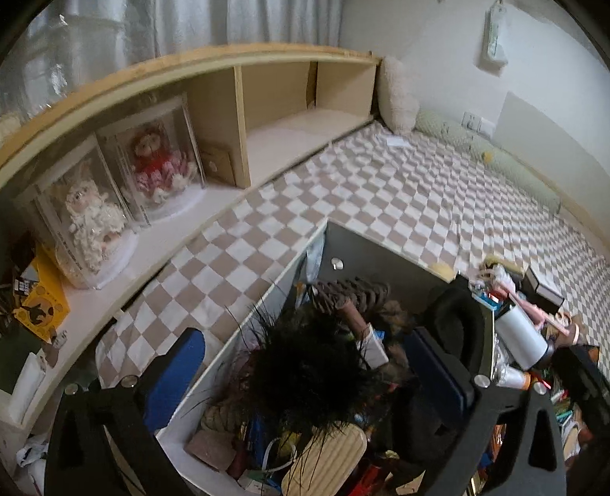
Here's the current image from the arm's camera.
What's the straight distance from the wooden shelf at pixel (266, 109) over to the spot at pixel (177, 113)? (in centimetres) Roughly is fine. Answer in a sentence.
Measured point to point, the wooden shelf at pixel (266, 109) and the spot at pixel (177, 113) are 47 cm apart.
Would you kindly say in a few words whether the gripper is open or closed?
The gripper is open.
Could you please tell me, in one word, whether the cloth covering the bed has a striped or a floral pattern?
Checkered
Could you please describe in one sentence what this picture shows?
A gripper is held over a grey box full of jumbled items on a bed with a checked cover, next to a wooden shelf holding two dolls in clear cases, with more assorted items piled to the right.
